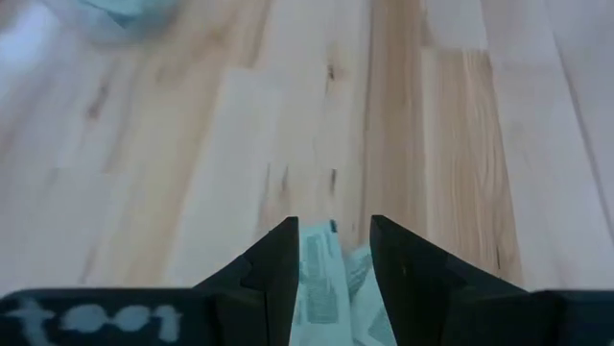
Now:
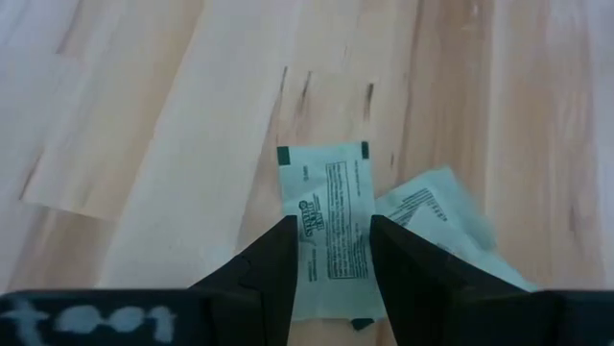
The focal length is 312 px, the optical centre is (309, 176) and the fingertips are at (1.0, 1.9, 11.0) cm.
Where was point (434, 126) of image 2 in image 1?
[383, 196]
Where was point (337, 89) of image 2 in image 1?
[308, 177]
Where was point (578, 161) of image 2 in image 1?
[499, 211]
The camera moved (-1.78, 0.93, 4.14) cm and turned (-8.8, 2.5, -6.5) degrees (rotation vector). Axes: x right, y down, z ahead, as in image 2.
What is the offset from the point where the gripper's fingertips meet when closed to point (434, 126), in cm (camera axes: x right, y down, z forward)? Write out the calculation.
Match in image 1: (383, 196)
Lens distortion: small
Corrected for the turn = (383, 196) rotated by (8.8, -2.5, 6.5) degrees = (369, 156)
Parallax in x = 369 - 434 = -65 px
Pixels from centre = 369 - 309 = 60 px
Depth = (focal length · move right - pixels from centre · move ahead) / parallax = (312 · (-1.78) - 60 · 4.14) / (-65) = (-555.36 - 248.4) / (-65) = -803.76 / (-65) = 12.4 cm
Right of the camera = (x - centre x) · depth / focal length = (434 - 309) · 12.4 / 312 = 5.0 cm
Down from the camera = (y - centre y) · depth / focal length = (126 - 176) · 12.4 / 312 = -2.0 cm
From the fingertips = (right, down, depth) - fingertips = (5.0, -2.0, 12.4) - (1.0, 1.9, 11.0) = (4.0, -3.9, 1.4) cm
Would the fingertips close on that exact spot? no
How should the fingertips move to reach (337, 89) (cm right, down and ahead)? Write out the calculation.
Match in image 1: (308, 177)
Lens distortion: small
Corrected for the turn = (308, 177) rotated by (8.8, -2.5, 6.5) degrees = (297, 128)
Parallax in x = 297 - 337 = -40 px
Pixels from centre = 297 - 309 = -12 px
Depth = (focal length · move right - pixels from centre · move ahead) / parallax = (312 · (-1.78) - (-12) · 4.14) / (-40) = (-555.36 - (-49.68)) / (-40) = -505.68 / (-40) = 12.6 cm
Right of the camera = (x - centre x) · depth / focal length = (337 - 309) · 12.6 / 312 = 1.1 cm
Down from the camera = (y - centre y) · depth / focal length = (89 - 176) · 12.6 / 312 = -3.5 cm
From the fingertips = (right, down, depth) - fingertips = (1.1, -3.5, 12.6) - (1.0, 1.9, 11.0) = (0.1, -5.4, 1.6) cm
Would the fingertips close on that exact spot? no
